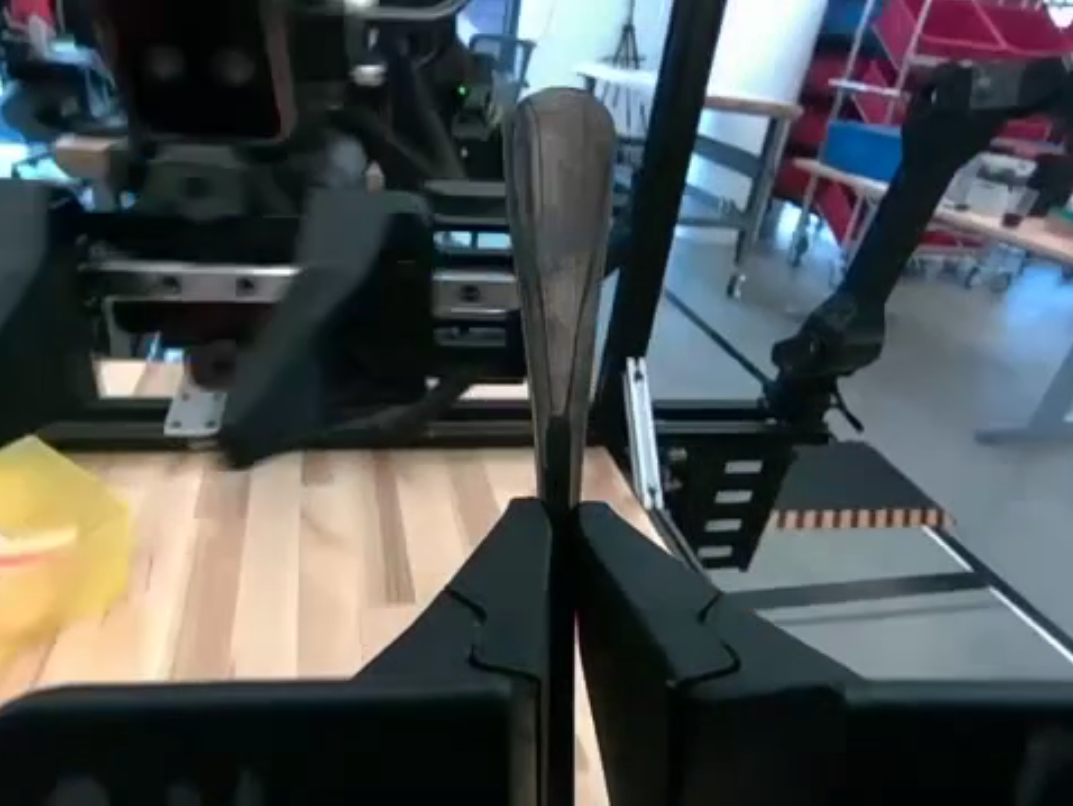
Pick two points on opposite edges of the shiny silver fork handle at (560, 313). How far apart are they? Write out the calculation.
True span: about 6.2 cm
Edge pixels: (560, 88), (560, 515)
Span in pixels = 515 - 88 = 427 px
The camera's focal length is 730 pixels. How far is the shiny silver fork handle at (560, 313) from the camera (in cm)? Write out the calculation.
Depth = focal length * true span / span in pixels = 730 * 6.2 / 427 = 10.6 cm
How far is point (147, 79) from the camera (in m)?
0.189
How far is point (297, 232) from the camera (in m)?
0.198
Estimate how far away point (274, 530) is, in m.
0.604
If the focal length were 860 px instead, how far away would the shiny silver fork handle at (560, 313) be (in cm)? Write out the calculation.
Depth = focal length * true span / span in pixels = 860 * 6.2 / 427 = 12.5 cm
